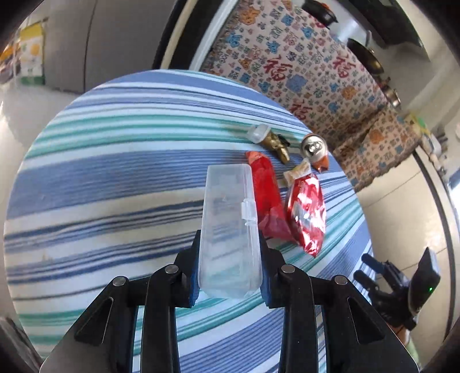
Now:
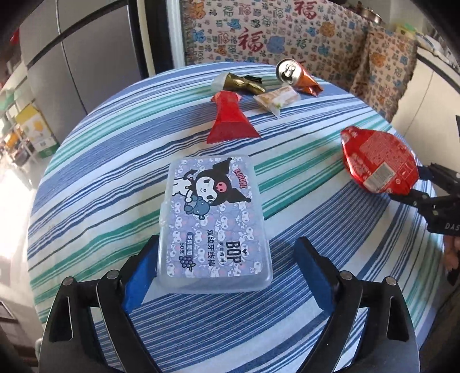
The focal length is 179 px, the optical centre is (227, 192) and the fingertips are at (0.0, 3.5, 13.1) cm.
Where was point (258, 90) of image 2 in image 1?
[284, 157]
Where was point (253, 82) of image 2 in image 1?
[283, 147]
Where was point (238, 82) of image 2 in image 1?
[273, 144]
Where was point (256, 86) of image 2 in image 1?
[284, 152]
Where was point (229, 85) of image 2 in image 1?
[265, 142]
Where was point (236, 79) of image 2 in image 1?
[273, 139]
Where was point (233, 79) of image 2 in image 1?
[271, 140]
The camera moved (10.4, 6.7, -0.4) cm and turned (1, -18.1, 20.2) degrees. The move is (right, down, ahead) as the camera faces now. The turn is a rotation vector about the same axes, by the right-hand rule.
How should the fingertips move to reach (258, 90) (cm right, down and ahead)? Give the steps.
Same point in image 1: (284, 157)
Lens distortion: significant, but it mostly cancels in the depth
Without the rotation = (284, 157) rotated by (-1, 18.1, -20.2) degrees = (335, 124)
Shift in x = 335 − 258 = 77 px
Pixels from centre = 335 − 227 = 108 px
Depth = (focal length × move right − pixels from centre × move ahead) / shift = (179 × 10.4 − 108 × (-0.4)) / 77 = (1861.6 − (-43.2)) / 77 = 1904.8 / 77 = 24.7 cm
Right of the camera ≈ 4.9 cm
Down from the camera ≈ -16.1 cm
From the fingertips = (right, down, depth) − fingertips = (4.9, -16.1, 24.7) − (0.0, 3.5, 13.1) = (4.9, -19.6, 11.6) cm
Between the fingers? no
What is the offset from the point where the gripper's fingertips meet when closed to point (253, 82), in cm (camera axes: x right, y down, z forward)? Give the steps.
Same point in image 1: (283, 147)
Lens distortion: significant, but it mostly cancels in the depth
Without the rotation = (283, 147) rotated by (-1, 18.1, -20.2) degrees = (330, 114)
Shift in x = 330 − 253 = 77 px
Pixels from centre = 330 − 227 = 103 px
Depth = (focal length × move right − pixels from centre × move ahead) / shift = (179 × 10.4 − 103 × (-0.4)) / 77 = (1861.6 − (-41.2)) / 77 = 1902.8 / 77 = 24.7 cm
Right of the camera ≈ 4.1 cm
Down from the camera ≈ -17.8 cm
From the fingertips = (right, down, depth) − fingertips = (4.1, -17.8, 24.7) − (0.0, 3.5, 13.1) = (4.1, -21.3, 11.6) cm
Between the fingers? no
